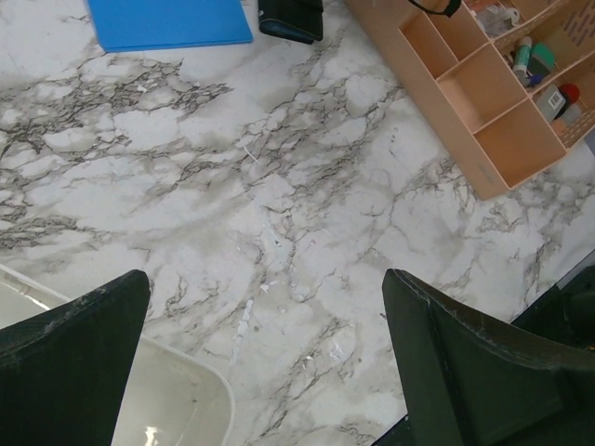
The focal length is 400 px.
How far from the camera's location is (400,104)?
51.8 centimetres

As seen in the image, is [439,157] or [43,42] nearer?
[43,42]

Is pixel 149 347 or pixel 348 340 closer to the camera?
pixel 149 347

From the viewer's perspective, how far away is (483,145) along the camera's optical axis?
53.3cm

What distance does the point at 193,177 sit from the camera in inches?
14.86

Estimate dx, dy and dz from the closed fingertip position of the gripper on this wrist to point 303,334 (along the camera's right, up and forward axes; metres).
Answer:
(0.016, -0.084, 0.228)

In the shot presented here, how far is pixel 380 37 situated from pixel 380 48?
1.3cm

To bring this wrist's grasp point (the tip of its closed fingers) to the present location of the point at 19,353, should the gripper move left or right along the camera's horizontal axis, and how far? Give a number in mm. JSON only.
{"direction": "left", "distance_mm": 41}

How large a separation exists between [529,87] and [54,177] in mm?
663

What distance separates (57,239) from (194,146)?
0.146 metres

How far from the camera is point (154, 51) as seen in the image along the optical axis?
39.9 cm

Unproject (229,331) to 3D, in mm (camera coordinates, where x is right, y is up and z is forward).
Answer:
(-60, -95, 349)

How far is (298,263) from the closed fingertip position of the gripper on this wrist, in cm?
24.8

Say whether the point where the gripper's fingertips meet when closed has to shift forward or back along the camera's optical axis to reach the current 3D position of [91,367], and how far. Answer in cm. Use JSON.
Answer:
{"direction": "back", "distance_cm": 4.8}

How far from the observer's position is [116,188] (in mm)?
345

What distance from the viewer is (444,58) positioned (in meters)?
0.499

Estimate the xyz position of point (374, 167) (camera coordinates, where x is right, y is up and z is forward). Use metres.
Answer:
(0.088, 0.064, 0.470)

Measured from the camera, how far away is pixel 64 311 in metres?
0.098

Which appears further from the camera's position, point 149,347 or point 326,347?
point 326,347

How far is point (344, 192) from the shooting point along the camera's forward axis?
443 millimetres

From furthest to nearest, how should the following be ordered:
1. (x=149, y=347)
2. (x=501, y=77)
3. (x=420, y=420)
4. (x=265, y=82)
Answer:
(x=501, y=77), (x=265, y=82), (x=149, y=347), (x=420, y=420)

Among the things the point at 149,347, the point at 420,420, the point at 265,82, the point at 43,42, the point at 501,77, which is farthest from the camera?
the point at 501,77

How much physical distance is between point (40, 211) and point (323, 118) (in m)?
0.299

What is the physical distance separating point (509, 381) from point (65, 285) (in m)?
0.324

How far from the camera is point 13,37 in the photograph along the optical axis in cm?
34.6

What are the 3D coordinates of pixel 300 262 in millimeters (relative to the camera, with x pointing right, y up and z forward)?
(3, -39, 397)

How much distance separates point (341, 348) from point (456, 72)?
38.0 cm
